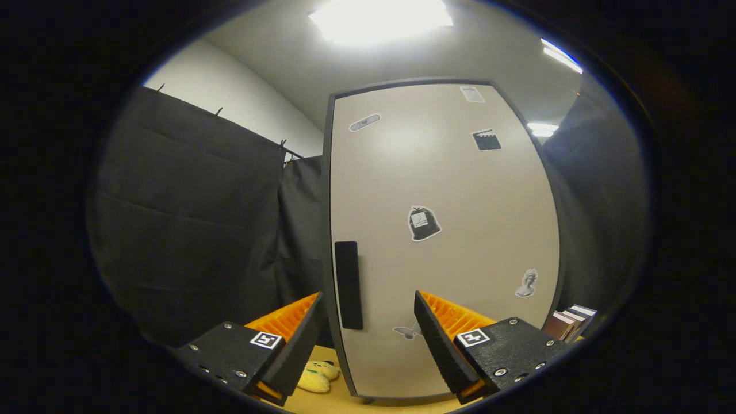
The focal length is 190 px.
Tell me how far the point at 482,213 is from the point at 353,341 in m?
0.299

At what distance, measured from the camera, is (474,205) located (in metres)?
0.227

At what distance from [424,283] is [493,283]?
0.103 m

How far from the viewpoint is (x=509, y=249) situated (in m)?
0.197

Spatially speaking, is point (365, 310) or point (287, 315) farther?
point (365, 310)

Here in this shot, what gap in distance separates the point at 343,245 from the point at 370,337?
177mm

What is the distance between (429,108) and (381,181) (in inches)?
7.58

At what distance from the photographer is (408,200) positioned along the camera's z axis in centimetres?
25.8

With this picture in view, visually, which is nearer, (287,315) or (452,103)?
(287,315)

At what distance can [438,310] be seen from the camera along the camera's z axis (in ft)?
0.358

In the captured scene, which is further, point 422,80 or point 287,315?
point 422,80

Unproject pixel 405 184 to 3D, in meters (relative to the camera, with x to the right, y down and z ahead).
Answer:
(0.054, -0.045, 0.265)

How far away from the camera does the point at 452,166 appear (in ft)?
0.815

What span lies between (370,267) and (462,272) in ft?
0.427

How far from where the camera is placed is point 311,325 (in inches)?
3.93

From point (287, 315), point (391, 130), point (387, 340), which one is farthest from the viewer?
point (391, 130)

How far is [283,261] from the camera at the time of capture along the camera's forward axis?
98.7 centimetres

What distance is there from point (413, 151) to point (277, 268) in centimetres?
108.2

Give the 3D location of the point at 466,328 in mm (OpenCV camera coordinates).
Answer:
(57, 78, 76)

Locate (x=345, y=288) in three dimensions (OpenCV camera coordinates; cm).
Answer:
(-3.3, 12.5, 23.9)

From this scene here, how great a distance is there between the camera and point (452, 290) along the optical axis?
211 mm

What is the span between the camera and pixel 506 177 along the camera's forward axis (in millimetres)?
217

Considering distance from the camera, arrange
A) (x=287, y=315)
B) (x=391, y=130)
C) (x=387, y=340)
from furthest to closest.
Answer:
(x=391, y=130), (x=387, y=340), (x=287, y=315)
